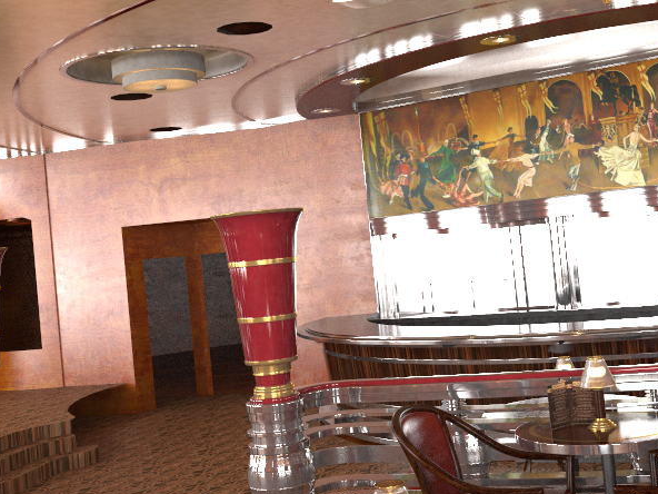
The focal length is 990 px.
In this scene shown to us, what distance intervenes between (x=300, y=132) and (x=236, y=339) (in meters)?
11.7

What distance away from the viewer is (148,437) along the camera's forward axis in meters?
11.1

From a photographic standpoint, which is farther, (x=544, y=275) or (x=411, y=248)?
(x=411, y=248)

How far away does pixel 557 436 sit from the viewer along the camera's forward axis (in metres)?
3.39

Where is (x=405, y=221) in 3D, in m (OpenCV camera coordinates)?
(0.93, -0.31, 12.00)

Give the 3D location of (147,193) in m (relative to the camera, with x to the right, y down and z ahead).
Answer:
(-2.38, -0.71, 13.12)

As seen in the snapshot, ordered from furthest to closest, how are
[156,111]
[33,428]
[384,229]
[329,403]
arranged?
[384,229]
[156,111]
[33,428]
[329,403]

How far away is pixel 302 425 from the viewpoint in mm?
4071

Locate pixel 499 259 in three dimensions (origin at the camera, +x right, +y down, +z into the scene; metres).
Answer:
(2.02, 0.15, 11.55)

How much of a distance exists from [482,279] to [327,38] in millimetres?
4534

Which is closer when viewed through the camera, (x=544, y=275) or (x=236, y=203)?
(x=544, y=275)

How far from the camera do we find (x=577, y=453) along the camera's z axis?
10.6ft

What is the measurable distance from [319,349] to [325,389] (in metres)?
8.31

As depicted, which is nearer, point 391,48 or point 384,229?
point 391,48

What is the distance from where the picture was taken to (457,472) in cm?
385

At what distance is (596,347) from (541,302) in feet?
11.7

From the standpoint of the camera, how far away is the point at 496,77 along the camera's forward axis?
11155 mm

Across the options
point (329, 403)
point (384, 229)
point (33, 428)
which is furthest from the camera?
point (384, 229)

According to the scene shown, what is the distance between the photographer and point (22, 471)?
9.21 m

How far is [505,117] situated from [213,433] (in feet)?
15.8

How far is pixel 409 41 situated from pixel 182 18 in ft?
7.48

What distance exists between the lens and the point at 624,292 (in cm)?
1069

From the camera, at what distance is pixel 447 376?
161 inches
